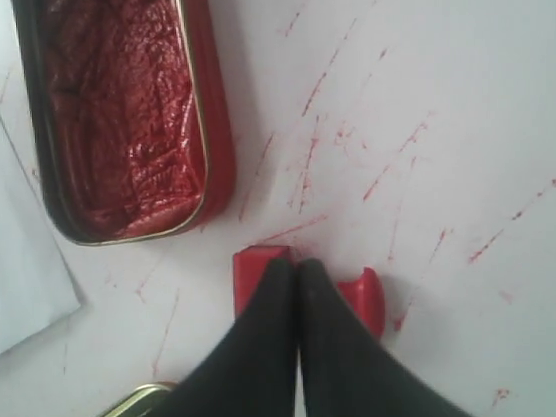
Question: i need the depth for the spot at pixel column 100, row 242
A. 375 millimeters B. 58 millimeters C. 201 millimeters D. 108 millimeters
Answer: C

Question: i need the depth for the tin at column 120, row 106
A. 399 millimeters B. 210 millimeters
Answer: B

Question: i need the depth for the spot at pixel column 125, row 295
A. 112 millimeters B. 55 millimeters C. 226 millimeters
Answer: C

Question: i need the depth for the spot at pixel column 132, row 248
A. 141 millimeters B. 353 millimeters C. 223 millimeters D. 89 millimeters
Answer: C

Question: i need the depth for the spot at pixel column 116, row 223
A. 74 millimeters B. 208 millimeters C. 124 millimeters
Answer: B

